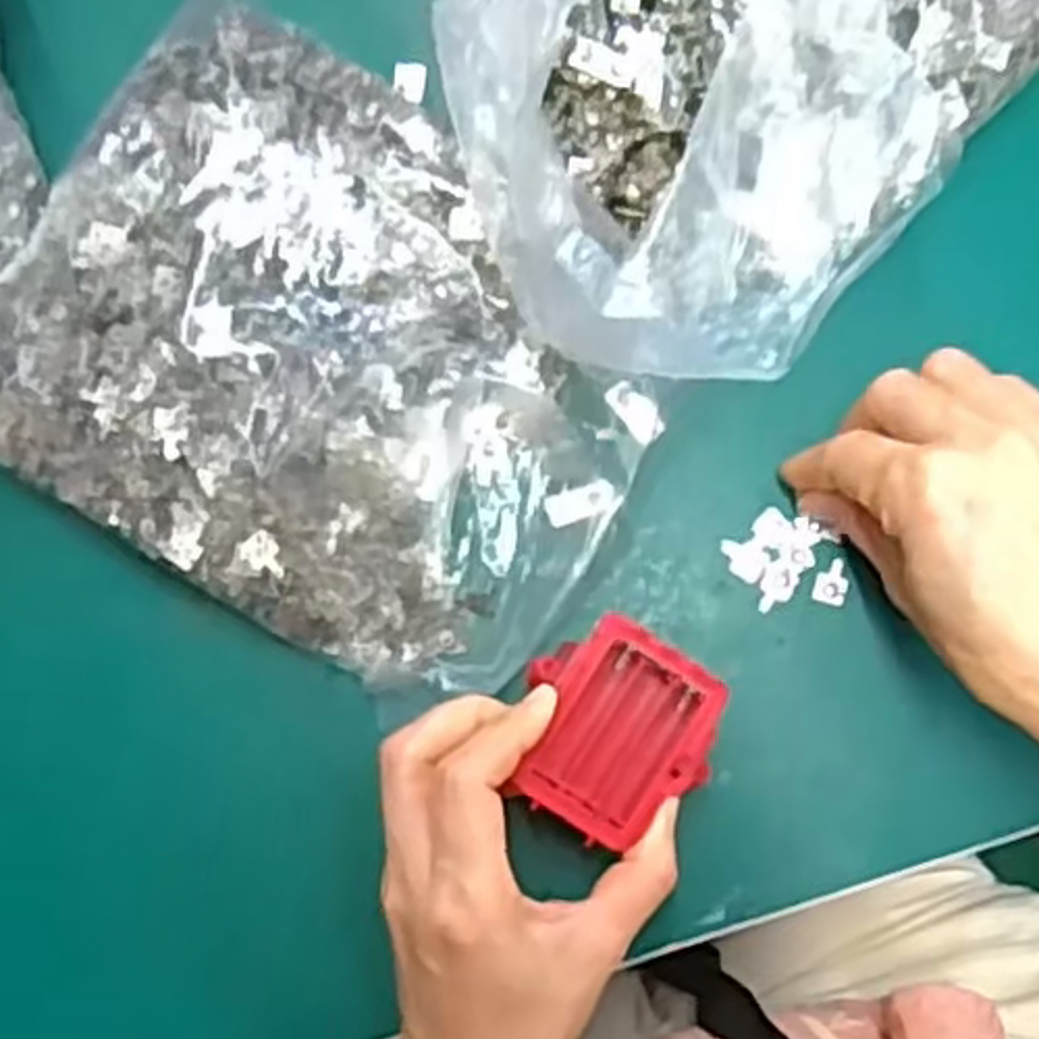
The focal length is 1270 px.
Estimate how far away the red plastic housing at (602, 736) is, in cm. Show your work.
Edge pixels: (668, 644), (558, 824)
Physical size ≈ 6.8 cm
Apparent size = √((668 - 558)² + (824 - 644)²) = 211 px
Depth = focal length · physical size / apparent size = 1270 · 6.8 / 211 = 40.9 cm
